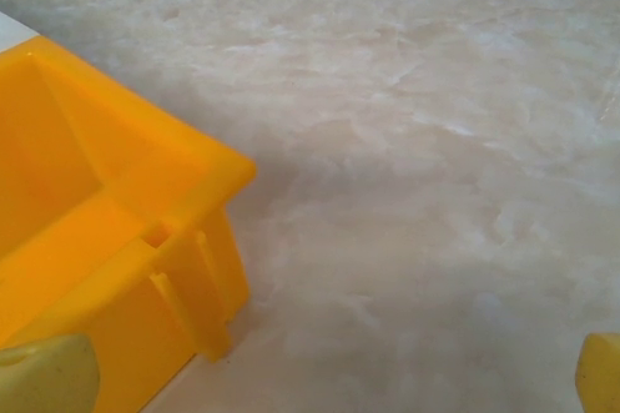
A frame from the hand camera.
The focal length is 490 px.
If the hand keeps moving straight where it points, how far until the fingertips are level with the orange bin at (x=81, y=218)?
12.7 centimetres.
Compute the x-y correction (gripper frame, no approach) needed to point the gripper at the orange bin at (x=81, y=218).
11.8 centimetres to the left, 4.5 centimetres down.
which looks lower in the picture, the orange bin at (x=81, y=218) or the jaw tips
The jaw tips.
